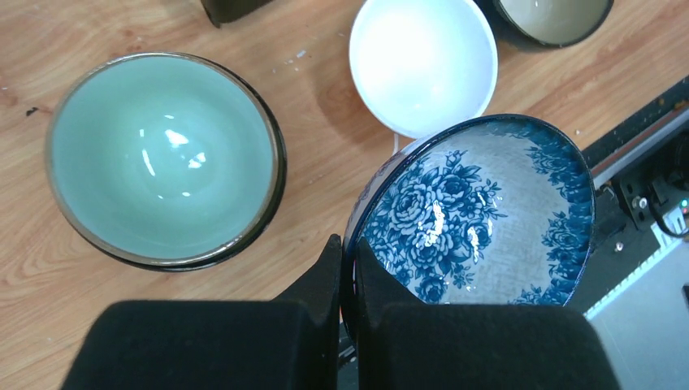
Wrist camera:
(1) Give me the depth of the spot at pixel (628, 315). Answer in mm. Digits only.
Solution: 388
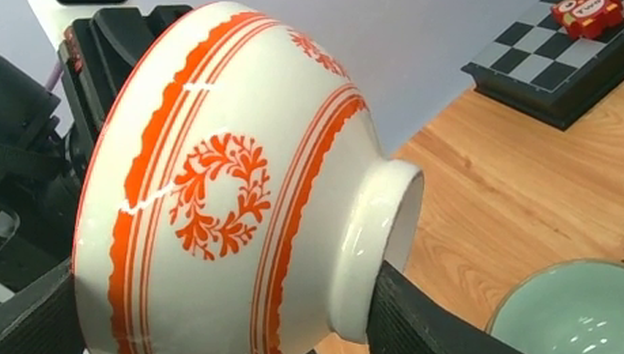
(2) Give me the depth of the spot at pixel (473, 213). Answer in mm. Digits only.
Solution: 619
